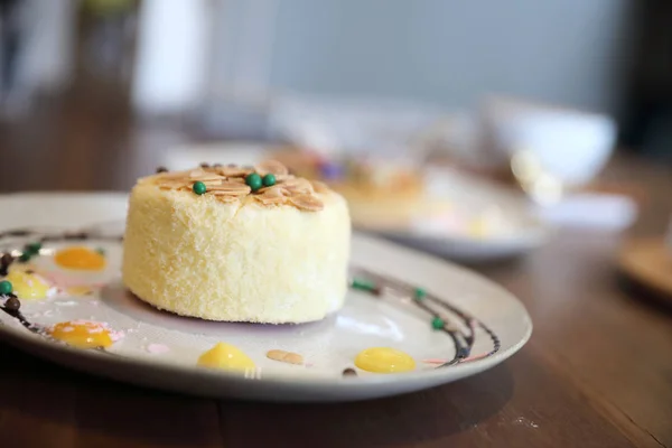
How big is the blurred white bowl near (549,137) along its longest side (centimetres)? No need to be exact. Answer: 9 cm
How long is it, the round cheesecake near (236,244) (centimetres)? No need to be exact. Answer: 8 cm
Work out how far the blurred dessert in background near (367,185) is from the camera's viewpoint. [centimetres] No need to be exact. Answer: 71 cm
